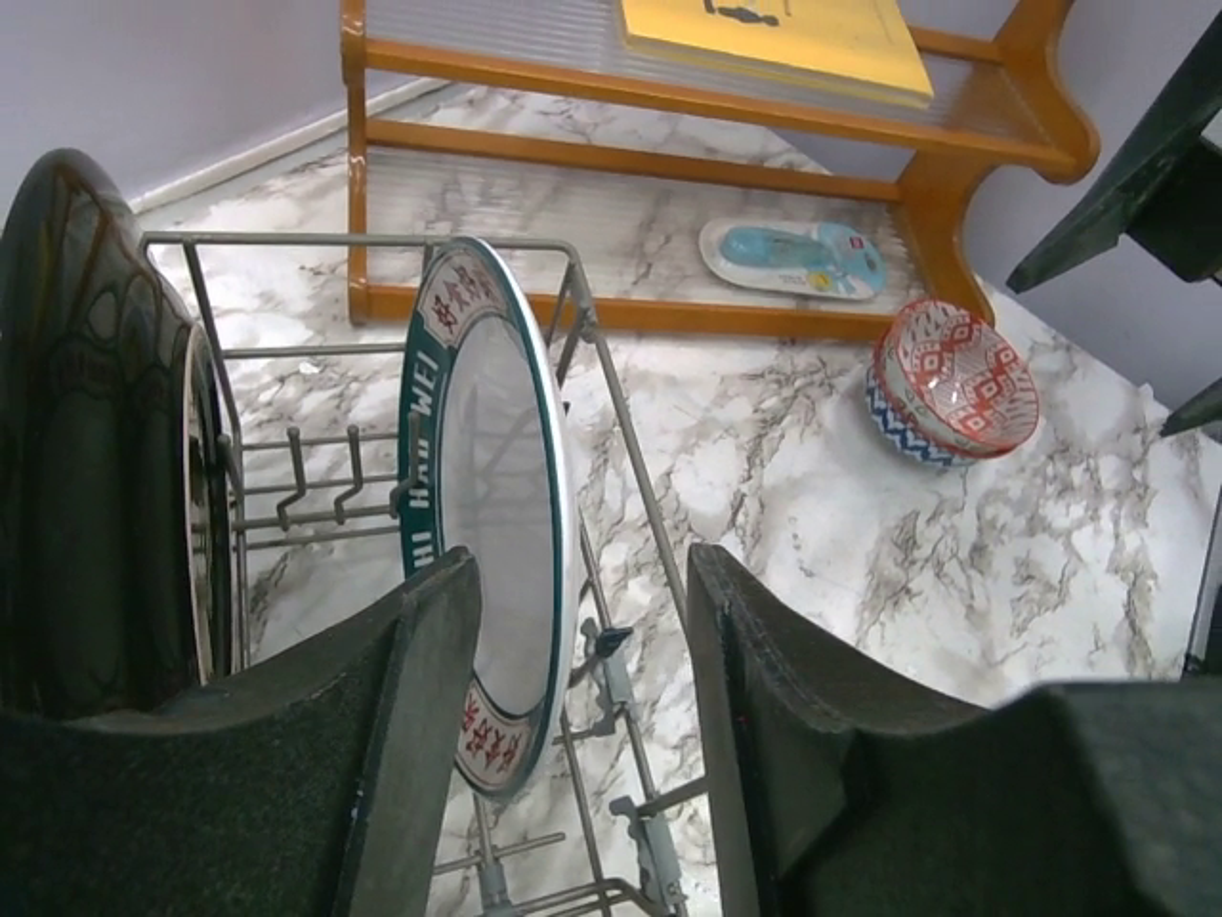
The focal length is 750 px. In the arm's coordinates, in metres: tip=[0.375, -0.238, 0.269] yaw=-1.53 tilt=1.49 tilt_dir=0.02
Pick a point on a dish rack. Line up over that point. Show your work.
Dish rack: at (655, 887)
Spot straight below the gripper: (536, 657)
Gap right in the picture ≈ 0.066 m
Gap up in the picture ≈ -0.040 m
Picture right, in the arm's axes = (cos(yaw), sin(yaw)) = (cos(-1.53), sin(-1.53)) = (0.041, -0.999)
Picture up, in the arm's axes = (-sin(yaw), cos(yaw)) = (0.999, 0.041)
Move = gap right × picture right + gap up × picture up = 0.066 × (0.041, -0.999) + (-0.040) × (0.999, 0.041) = (-0.037, -0.068) m
Goal = tip + move = (0.375, -0.238) + (-0.037, -0.068) = (0.338, -0.306) m
Distance to move = √((-0.037)² + (-0.068)²) = 0.077 m
Lined up before the move (within 0.02 m)? 0.077 ≥ 0.02, so no
